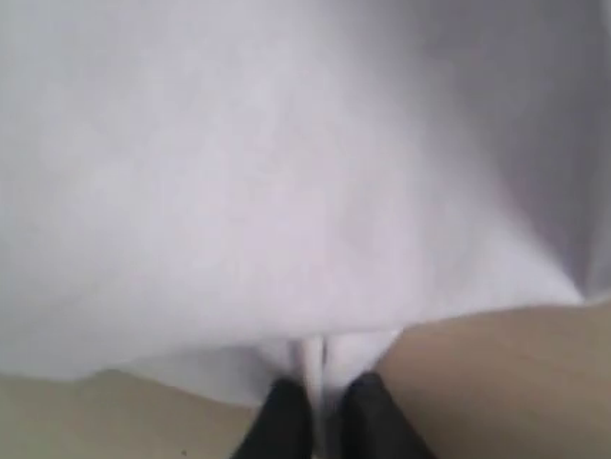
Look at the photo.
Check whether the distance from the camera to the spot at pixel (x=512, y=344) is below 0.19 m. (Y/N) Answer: Y.
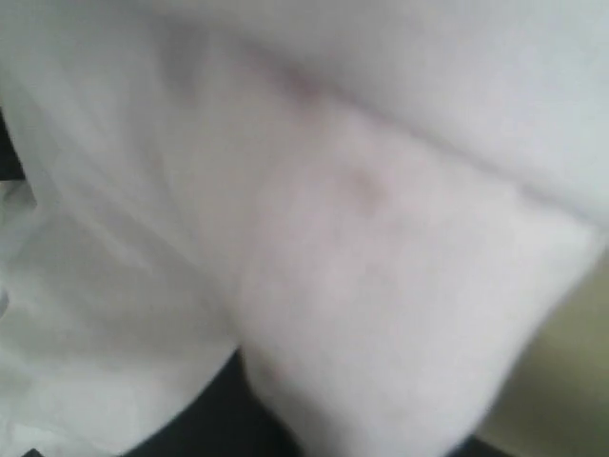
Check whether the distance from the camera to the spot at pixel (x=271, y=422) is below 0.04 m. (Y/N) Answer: N.
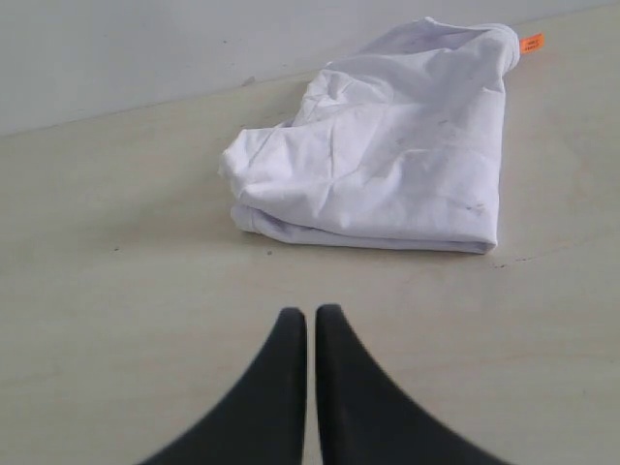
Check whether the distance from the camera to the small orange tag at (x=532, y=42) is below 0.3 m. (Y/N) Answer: N.
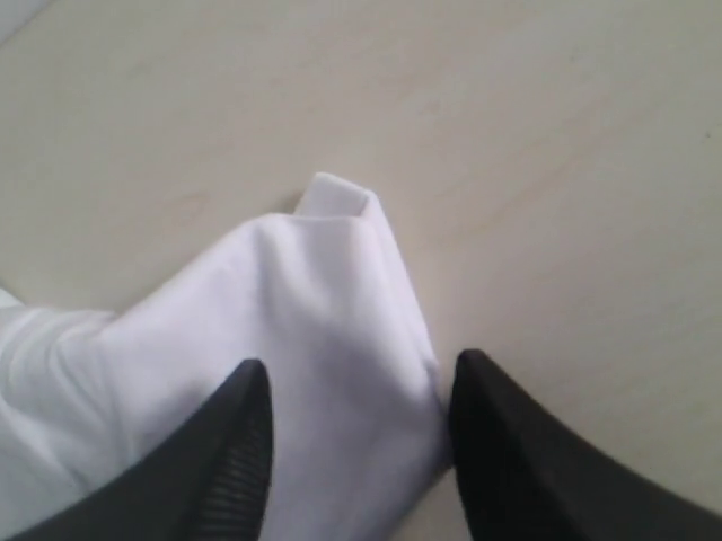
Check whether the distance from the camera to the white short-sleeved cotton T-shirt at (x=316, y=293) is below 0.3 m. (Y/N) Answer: Y.
